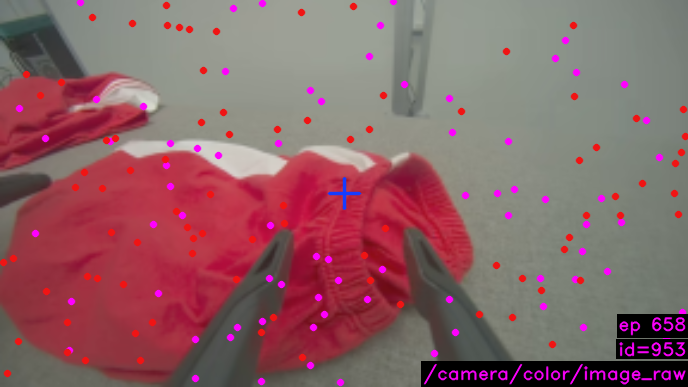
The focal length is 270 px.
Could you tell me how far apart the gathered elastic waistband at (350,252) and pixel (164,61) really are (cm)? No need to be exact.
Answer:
88 cm.
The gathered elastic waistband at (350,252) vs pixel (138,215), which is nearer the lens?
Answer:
The gathered elastic waistband at (350,252).
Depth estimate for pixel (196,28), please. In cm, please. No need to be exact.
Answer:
64 cm.
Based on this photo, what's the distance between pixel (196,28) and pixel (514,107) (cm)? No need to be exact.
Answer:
75 cm.
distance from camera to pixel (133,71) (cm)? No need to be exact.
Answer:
78 cm.
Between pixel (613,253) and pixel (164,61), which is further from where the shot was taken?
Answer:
Pixel (164,61).
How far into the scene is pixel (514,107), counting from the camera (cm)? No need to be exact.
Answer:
56 cm.
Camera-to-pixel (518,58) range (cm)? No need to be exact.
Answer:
50 cm.
